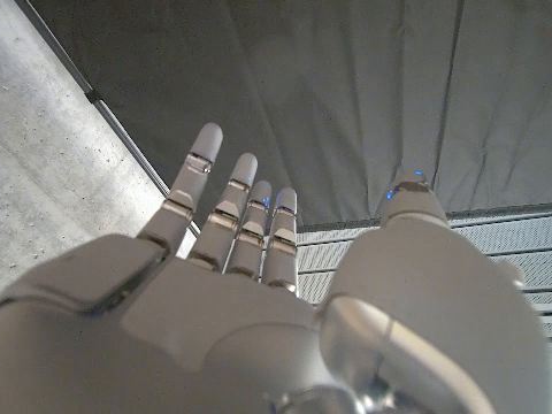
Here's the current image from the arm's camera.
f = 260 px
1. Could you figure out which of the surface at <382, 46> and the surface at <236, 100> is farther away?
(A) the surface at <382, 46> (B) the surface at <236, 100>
B
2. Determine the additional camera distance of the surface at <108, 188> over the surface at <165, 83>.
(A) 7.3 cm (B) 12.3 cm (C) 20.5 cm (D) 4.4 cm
B
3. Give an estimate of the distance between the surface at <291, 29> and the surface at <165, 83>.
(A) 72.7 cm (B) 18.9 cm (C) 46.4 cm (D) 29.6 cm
D
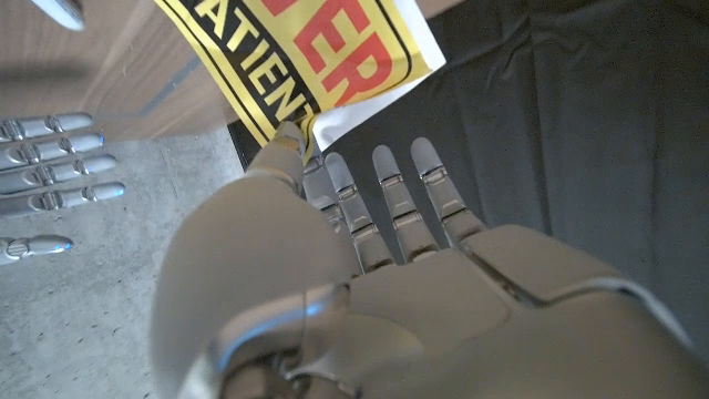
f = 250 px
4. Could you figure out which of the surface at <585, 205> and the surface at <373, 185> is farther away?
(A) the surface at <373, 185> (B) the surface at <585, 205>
A
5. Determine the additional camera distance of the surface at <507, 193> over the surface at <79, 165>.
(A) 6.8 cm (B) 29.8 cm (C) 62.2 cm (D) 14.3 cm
D
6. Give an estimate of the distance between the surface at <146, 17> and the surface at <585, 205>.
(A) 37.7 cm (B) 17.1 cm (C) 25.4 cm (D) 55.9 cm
D
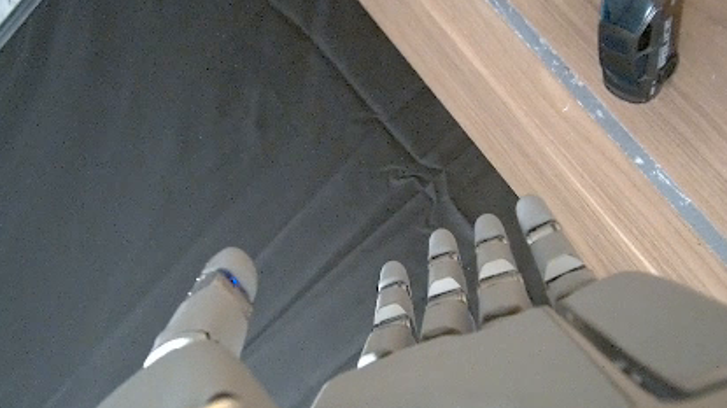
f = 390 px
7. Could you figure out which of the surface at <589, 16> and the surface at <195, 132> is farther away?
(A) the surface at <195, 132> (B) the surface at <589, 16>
A
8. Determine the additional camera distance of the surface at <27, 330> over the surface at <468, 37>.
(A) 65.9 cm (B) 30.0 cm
B
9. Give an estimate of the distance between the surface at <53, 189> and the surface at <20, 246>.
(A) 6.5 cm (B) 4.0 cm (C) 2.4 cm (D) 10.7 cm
D
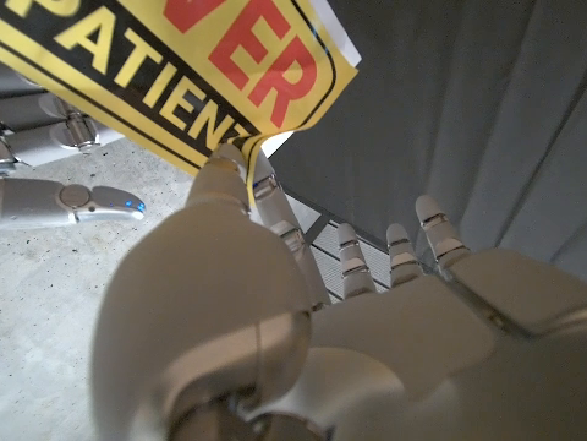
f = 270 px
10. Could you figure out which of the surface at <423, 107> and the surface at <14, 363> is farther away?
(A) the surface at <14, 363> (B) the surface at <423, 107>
A
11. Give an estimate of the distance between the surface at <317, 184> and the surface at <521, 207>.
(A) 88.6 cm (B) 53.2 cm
B
